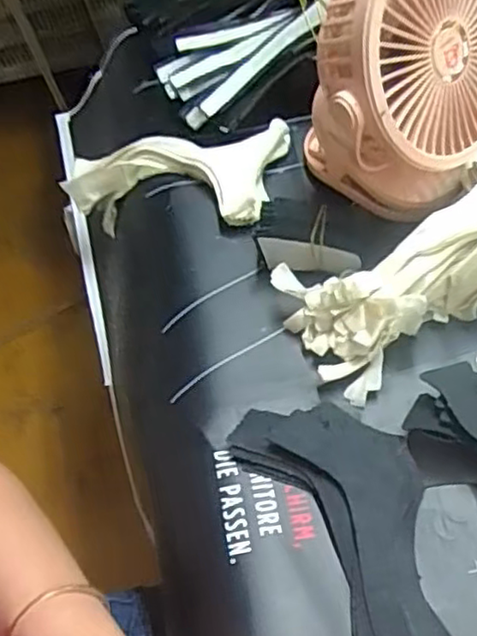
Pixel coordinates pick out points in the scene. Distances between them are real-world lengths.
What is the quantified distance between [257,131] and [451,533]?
0.336 metres

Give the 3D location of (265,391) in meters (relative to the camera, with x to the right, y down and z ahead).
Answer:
(0.018, 0.048, 0.428)

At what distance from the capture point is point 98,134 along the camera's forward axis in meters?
0.750

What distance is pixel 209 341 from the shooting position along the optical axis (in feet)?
1.478

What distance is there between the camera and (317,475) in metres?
0.377

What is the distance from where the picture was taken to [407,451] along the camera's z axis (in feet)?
1.238

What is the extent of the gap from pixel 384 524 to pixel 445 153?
0.231 m

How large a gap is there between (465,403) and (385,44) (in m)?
0.200

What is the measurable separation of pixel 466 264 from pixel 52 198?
1.203 m

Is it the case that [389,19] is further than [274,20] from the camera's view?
No

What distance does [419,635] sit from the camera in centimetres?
31.8

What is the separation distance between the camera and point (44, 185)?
1495mm

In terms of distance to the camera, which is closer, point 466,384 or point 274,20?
point 466,384

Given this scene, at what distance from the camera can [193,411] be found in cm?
42.4

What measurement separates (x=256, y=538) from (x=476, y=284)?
207 mm

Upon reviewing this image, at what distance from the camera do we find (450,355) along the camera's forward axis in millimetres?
418

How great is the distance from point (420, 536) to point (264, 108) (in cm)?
34.9

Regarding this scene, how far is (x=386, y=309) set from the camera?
0.393m

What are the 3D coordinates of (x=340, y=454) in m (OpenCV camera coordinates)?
(0.059, 0.080, 0.378)

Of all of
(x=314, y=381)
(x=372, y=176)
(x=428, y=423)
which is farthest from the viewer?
(x=372, y=176)

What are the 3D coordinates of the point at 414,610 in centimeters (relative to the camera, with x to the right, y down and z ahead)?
(9.2, 15.5, 32.6)

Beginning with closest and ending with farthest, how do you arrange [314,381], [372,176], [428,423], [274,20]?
[428,423], [314,381], [372,176], [274,20]
